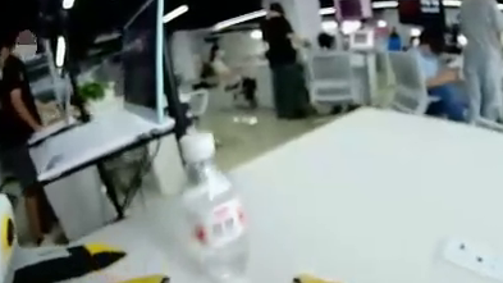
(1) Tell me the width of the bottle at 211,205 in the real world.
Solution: 2.3 in
